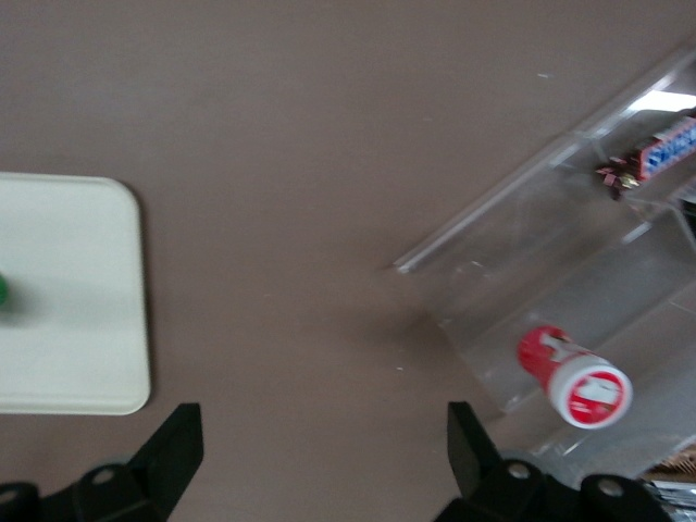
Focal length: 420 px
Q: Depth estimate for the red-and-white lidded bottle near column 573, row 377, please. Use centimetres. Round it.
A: 31 centimetres
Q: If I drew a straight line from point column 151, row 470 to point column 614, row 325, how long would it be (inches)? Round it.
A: 21 inches
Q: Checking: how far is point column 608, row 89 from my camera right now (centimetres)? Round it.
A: 42 centimetres
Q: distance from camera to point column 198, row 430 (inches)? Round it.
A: 6 inches
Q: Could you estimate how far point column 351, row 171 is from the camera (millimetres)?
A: 433 millimetres
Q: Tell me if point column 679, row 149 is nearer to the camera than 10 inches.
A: No
